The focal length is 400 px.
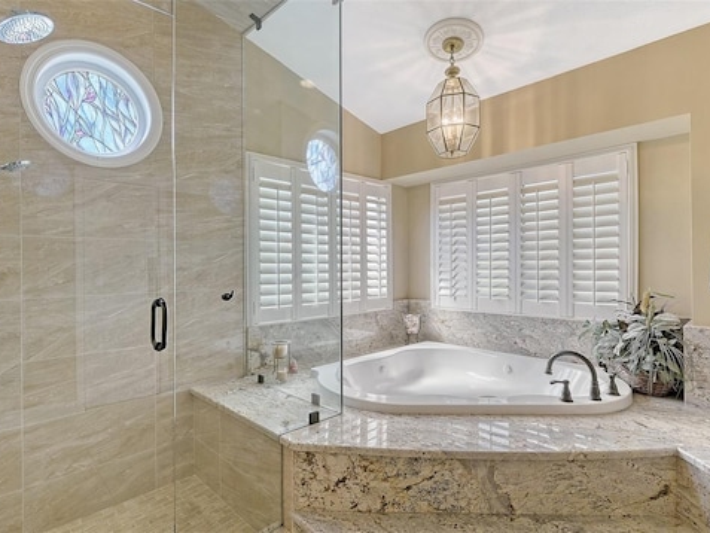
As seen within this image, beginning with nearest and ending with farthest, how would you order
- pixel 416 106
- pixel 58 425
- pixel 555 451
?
pixel 555 451, pixel 58 425, pixel 416 106

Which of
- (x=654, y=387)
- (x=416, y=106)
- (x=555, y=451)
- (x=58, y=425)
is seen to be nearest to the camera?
(x=555, y=451)

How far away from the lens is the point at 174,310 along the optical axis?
236 centimetres

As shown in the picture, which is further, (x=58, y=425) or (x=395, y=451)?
(x=58, y=425)

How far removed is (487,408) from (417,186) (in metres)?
2.28

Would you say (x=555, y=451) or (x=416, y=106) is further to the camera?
(x=416, y=106)

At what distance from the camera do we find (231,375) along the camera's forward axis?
8.33 ft

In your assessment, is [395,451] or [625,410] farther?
[625,410]

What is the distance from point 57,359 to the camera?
1967mm

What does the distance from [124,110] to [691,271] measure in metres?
3.35

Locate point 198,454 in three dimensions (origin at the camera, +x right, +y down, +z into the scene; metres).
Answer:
(-0.91, 1.09, 2.28)

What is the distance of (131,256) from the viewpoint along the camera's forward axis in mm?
2207

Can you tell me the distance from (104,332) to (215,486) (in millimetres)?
1040

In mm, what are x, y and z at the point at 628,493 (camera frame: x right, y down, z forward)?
(1092, 909, 1658)

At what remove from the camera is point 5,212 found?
1.80 metres

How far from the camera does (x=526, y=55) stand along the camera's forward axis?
2473 millimetres

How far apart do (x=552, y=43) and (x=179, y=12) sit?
87.4 inches

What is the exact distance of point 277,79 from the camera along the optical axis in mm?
2525

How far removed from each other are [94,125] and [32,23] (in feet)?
1.93

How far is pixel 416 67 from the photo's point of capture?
105 inches

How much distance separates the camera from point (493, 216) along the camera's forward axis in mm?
3278

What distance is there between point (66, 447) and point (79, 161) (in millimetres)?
1485

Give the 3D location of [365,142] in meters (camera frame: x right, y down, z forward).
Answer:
(0.08, -1.10, 3.54)
